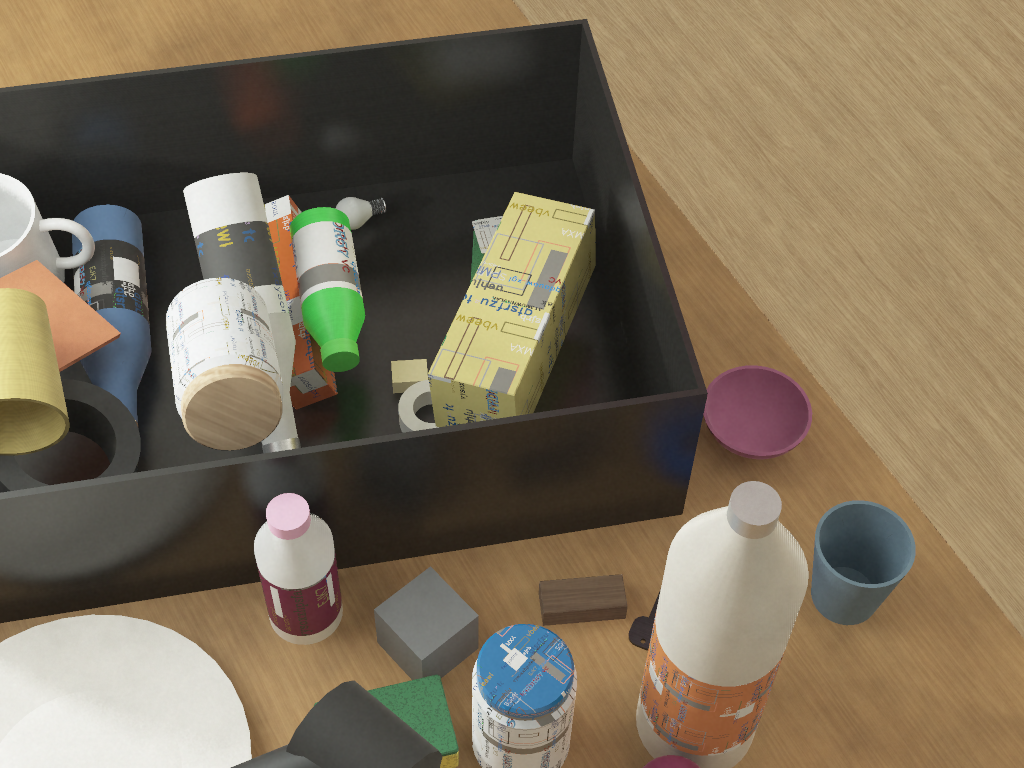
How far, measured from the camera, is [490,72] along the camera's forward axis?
1.393 m

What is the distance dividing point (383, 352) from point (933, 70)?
5.078 ft

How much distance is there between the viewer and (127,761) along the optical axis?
115.0 centimetres

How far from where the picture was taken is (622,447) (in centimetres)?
118.2

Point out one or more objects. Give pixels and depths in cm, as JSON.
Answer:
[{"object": "block", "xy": [408, 373], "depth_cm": 133.6}, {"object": "bulb", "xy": [360, 210], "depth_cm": 142.7}]

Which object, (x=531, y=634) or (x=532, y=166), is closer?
(x=531, y=634)

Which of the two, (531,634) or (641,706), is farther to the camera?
(641,706)

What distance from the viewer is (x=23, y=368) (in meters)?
1.130

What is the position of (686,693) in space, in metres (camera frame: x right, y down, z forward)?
(0.115, 0.205, 1.053)

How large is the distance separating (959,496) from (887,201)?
20.72 inches

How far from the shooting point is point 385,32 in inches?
63.09

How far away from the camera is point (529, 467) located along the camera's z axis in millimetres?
1180

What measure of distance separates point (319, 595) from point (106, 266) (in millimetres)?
370

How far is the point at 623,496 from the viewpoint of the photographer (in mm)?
1241

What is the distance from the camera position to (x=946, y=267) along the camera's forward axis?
7.742 feet

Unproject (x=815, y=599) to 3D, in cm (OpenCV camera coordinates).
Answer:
(23.4, 16.6, 122.9)

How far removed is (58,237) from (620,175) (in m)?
0.516
